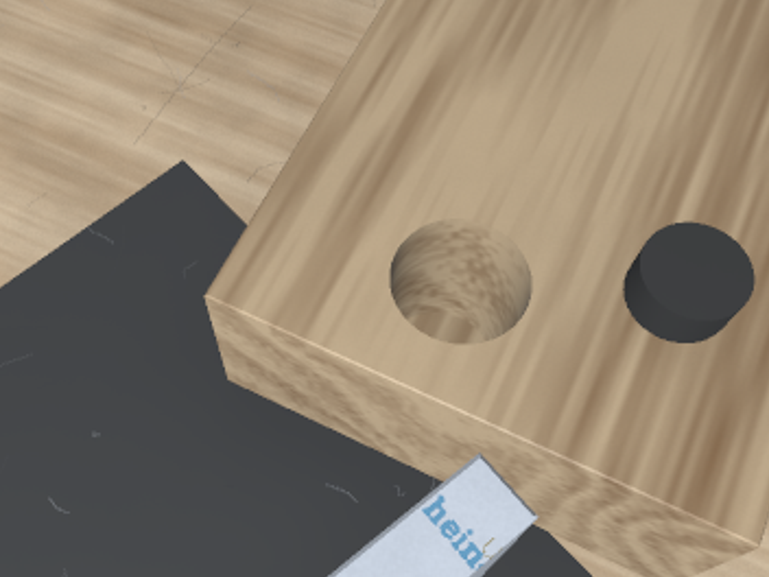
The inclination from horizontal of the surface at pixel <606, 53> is 0°.
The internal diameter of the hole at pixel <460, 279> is 36 mm.
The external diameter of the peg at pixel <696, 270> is 26 mm.
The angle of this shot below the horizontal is 62°.
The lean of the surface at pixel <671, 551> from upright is 0°.
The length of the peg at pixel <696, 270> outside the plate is 13 mm.
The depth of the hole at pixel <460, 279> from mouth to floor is 56 mm.
